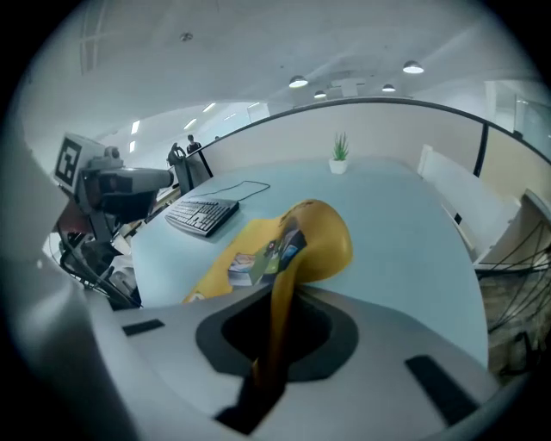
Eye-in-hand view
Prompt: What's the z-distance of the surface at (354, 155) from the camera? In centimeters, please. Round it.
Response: It's 53 centimeters away.

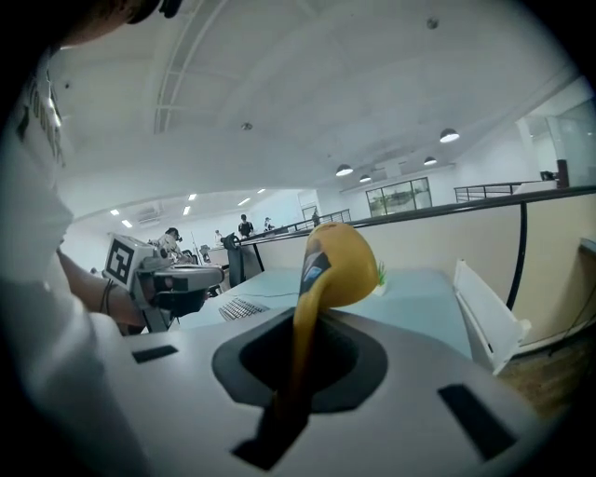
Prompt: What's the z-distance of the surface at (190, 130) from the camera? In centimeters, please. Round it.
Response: It's 193 centimeters away.

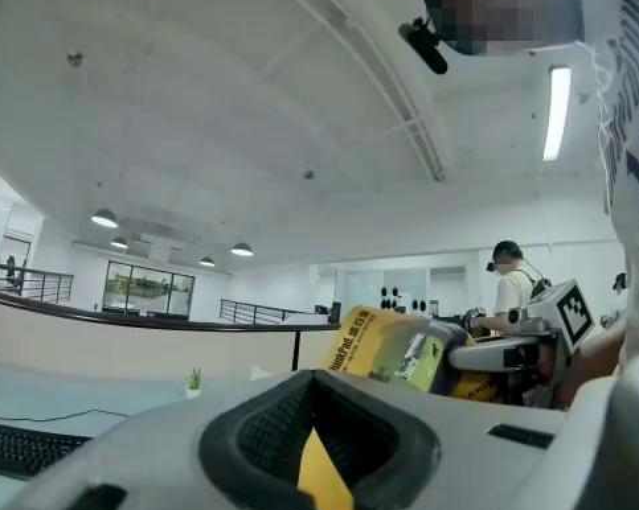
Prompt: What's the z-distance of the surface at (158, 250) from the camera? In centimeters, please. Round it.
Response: It's 530 centimeters away.

